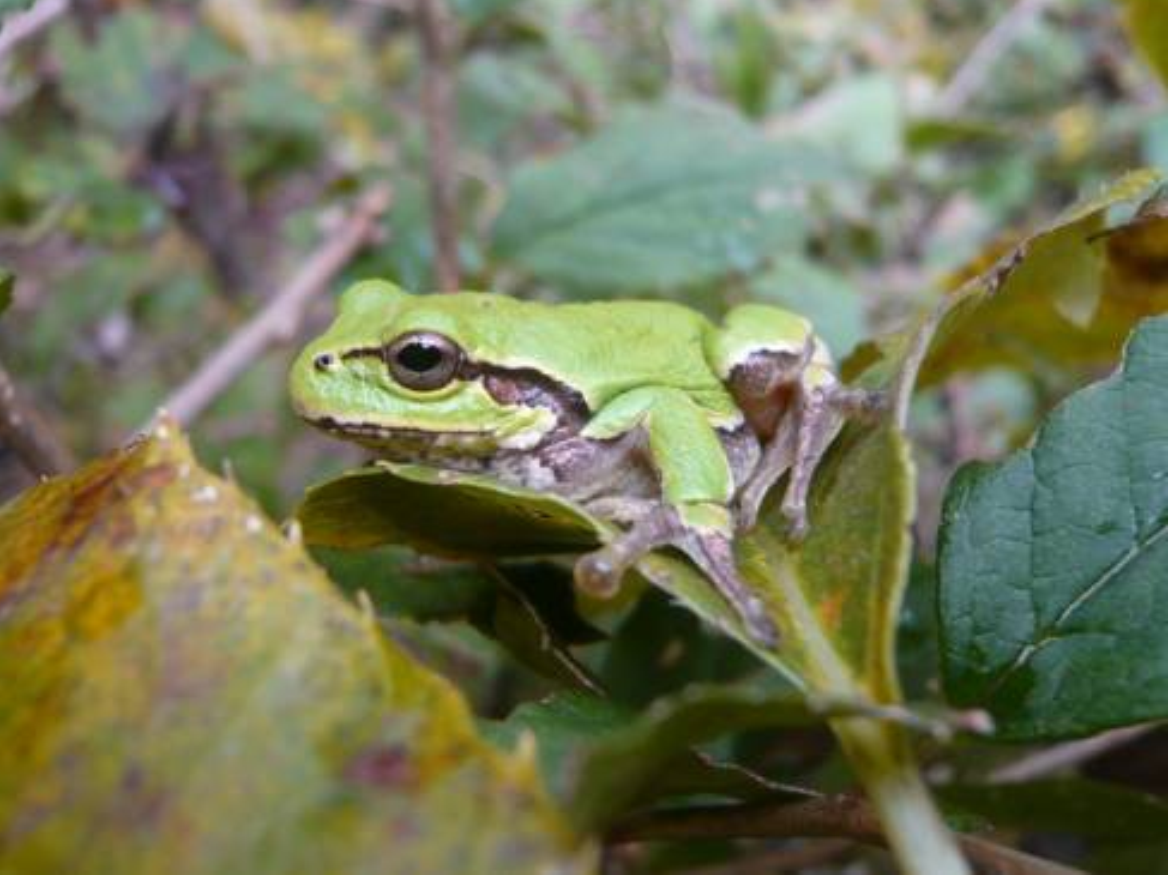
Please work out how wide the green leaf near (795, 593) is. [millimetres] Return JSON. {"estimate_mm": 31}
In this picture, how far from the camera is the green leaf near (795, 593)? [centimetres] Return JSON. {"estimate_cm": 13.6}
